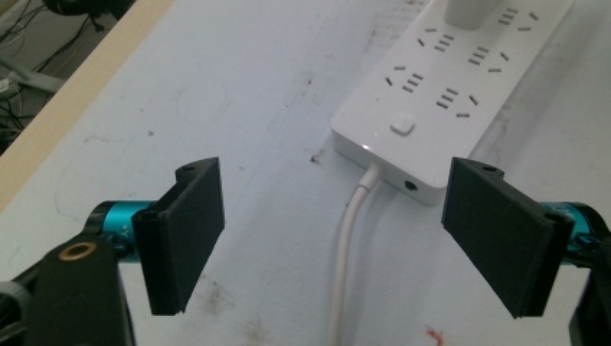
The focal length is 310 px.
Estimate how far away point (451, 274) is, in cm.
18.6
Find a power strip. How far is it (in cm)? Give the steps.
Location: (412, 120)
Edges: (399, 38), (501, 106)
Span in pixels = √((501 − 399)² + (106 − 38)²) = 123 px
Actual span ≈ 8.7 cm
Depth = focal length × actual span / span in pixels = 310 × 8.7 / 123 = 21.9 cm
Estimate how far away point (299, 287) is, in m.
0.200
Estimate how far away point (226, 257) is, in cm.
21.8
